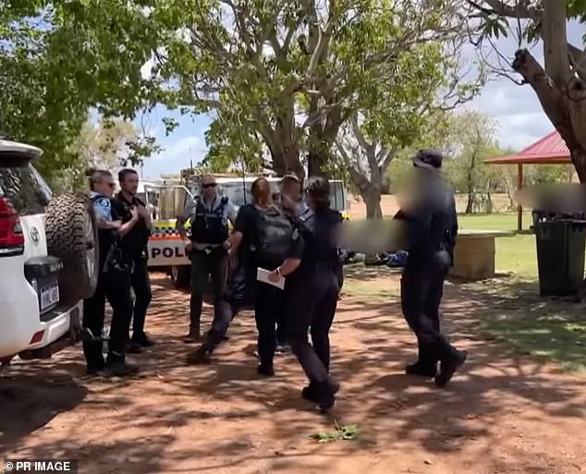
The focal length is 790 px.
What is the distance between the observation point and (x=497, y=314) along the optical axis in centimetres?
969

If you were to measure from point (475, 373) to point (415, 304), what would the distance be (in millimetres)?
1018

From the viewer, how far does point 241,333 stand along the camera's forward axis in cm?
864

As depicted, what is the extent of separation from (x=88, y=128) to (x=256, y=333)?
35.4 meters

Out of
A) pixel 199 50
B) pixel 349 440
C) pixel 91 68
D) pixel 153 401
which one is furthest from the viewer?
pixel 199 50

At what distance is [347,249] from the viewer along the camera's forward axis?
5621mm

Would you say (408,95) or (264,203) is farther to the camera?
(408,95)

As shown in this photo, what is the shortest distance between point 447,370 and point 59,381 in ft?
10.2

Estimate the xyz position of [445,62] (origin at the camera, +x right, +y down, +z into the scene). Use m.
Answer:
(3.97, -4.56, 20.64)

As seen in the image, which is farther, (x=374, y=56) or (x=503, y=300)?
(x=374, y=56)

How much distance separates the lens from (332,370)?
22.3ft

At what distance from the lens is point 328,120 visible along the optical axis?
1686 cm

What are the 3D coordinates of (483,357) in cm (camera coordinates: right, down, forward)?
(175, 110, 725)

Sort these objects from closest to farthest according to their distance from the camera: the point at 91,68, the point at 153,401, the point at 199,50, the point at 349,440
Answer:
the point at 349,440, the point at 153,401, the point at 91,68, the point at 199,50

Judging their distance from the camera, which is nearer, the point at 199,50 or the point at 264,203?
the point at 264,203

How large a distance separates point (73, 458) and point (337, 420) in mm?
1721

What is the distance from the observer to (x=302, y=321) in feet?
17.6

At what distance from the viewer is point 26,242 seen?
4.81m

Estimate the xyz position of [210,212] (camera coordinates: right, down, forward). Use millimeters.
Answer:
(-790, -238, 7551)

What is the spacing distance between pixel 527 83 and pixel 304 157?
7719 mm

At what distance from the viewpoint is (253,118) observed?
47.3 feet

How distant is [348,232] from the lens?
547 cm

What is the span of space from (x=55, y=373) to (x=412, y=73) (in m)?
12.0
